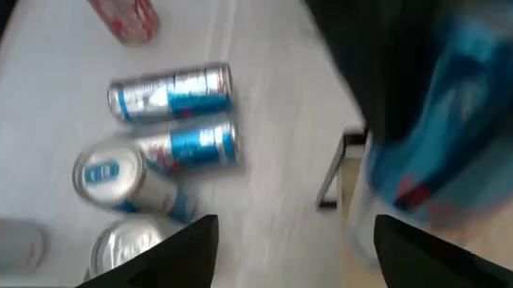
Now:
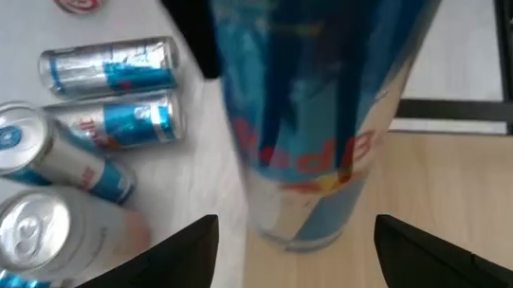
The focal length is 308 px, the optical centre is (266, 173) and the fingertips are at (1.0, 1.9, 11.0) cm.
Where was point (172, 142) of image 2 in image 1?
[231, 165]
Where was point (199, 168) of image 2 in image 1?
[256, 188]
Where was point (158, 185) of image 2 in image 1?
[219, 205]
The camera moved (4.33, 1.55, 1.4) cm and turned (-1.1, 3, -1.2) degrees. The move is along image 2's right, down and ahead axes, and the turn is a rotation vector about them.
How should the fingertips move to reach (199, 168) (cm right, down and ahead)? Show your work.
Match in image 1: (256, 188)
Lens distortion: small
With the camera's turn undone = (256, 188) rotated by (1.1, -3, 1.2) degrees = (240, 182)
Disparity in x = 240 − 199 = 41 px
Pixels from centre = 240 − 266 = -26 px
Depth = (focal length × move right − pixels from centre × move ahead) / disparity = (308 × 4.33 − (-26) × 1.4) / 41 = (1333.64 − (-36.4)) / 41 = 1370.04 / 41 = 33.4 cm
Right of the camera = (x − centre x) × depth / focal length = (199 − 266) × 33.4 / 308 = -7.3 cm
Down from the camera = (y − centre y) × depth / focal length = (168 − 173) × 33.4 / 308 = -0.5 cm
Offset = (right, down, depth) − fingertips = (-7.3, -0.5, 33.4) − (1.0, 1.9, 11.0) = (-8.3, -2.4, 22.4) cm
If I closed now, would that point be between the fingertips? no
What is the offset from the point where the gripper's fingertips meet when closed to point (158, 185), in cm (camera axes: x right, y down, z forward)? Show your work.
Match in image 1: (219, 205)
Lens distortion: small
With the camera's turn undone = (219, 205) rotated by (1.1, -3, 1.2) degrees = (202, 198)
Disparity in x = 202 − 158 = 44 px
Pixels from centre = 202 − 266 = -64 px
Depth = (focal length × move right − pixels from centre × move ahead) / disparity = (308 × 4.33 − (-64) × 1.4) / 44 = (1333.64 − (-89.6)) / 44 = 1423.24 / 44 = 32.3 cm
Right of the camera = (x − centre x) × depth / focal length = (158 − 266) × 32.3 / 308 = -11.3 cm
Down from the camera = (y − centre y) × depth / focal length = (185 − 173) × 32.3 / 308 = 1.3 cm
Offset = (right, down, depth) − fingertips = (-11.3, 1.3, 32.3) − (1.0, 1.9, 11.0) = (-12.3, -0.6, 21.3) cm
If I closed now, would that point be between the fingertips? no
